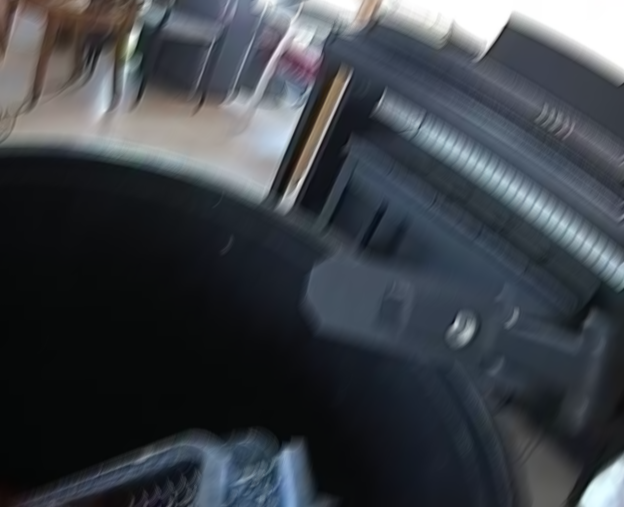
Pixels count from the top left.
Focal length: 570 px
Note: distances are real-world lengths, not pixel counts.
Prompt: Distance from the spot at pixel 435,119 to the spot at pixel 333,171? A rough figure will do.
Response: about 2 feet

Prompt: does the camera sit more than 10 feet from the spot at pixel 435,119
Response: no

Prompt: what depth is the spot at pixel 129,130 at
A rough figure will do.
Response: about 8 feet

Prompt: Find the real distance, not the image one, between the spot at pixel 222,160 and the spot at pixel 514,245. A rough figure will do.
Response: about 5 feet

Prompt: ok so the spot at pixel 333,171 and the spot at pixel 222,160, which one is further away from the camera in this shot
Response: the spot at pixel 222,160

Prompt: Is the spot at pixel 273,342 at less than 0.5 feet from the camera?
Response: no

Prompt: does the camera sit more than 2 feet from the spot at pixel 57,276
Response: no

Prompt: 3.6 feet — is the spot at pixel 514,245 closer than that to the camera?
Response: no

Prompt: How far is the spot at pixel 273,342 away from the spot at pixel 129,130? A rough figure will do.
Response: about 8 feet

